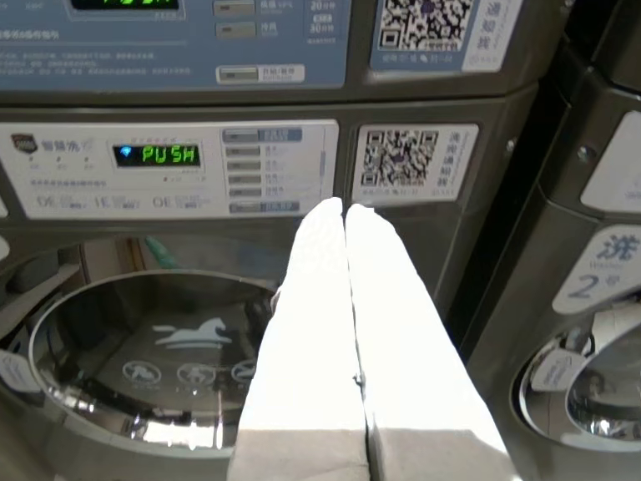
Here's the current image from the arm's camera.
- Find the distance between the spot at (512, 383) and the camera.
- The z-distance from the camera to the spot at (512, 383) is 32 inches.
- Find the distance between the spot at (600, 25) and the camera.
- The z-distance from the camera to the spot at (600, 25) is 19 inches.
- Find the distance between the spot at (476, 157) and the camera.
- The z-distance from the camera to the spot at (476, 157) is 20 inches.
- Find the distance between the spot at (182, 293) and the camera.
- The z-distance from the camera to the spot at (182, 293) is 25 inches.
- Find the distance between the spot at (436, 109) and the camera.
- The z-distance from the camera to the spot at (436, 109) is 18 inches.
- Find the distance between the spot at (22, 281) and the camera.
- The z-distance from the camera to the spot at (22, 281) is 23 inches.
